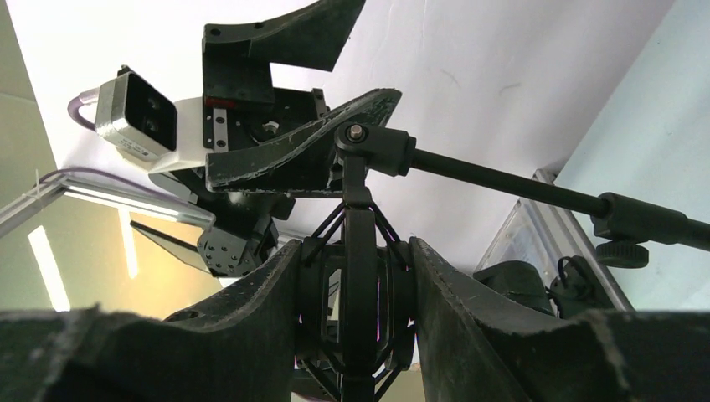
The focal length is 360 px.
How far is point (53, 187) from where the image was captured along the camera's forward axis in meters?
0.72

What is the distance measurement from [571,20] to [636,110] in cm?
16.4

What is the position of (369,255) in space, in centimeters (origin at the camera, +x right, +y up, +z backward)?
(0.4, -1.7, -11.8)

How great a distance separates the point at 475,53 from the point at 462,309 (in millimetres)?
557

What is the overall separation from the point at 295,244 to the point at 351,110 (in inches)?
4.04

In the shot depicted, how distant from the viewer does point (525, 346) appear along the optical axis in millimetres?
48

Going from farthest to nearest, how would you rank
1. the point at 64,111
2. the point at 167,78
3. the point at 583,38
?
the point at 64,111, the point at 167,78, the point at 583,38

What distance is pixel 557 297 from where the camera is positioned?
0.41m

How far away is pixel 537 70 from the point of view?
55.2 cm

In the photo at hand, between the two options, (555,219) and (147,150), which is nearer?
(147,150)

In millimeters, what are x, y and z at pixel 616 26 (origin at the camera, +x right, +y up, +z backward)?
(367, 250, -505)

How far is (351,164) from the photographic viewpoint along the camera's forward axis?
6.18 inches

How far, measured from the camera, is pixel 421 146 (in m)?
0.65

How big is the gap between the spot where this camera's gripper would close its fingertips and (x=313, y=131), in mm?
91

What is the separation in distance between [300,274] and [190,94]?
607mm

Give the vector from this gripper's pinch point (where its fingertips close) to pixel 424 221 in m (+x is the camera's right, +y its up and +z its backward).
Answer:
(0.137, -0.022, -0.587)

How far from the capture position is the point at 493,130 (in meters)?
0.61

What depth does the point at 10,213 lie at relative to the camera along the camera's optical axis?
65.6cm

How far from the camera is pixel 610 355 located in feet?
0.12

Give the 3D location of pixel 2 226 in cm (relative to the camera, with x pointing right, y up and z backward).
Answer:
(-63.8, -4.3, -64.1)

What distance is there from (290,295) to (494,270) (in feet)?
1.16

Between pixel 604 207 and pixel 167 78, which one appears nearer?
pixel 604 207

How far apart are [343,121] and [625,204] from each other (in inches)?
6.02

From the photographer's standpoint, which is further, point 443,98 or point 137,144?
point 443,98

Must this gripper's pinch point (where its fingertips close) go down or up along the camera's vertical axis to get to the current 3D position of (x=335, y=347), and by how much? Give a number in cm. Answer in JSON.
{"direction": "down", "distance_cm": 3.0}

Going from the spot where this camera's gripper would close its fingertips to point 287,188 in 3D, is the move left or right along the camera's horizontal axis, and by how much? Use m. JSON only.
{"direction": "left", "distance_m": 0.045}

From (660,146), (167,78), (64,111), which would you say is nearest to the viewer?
(660,146)
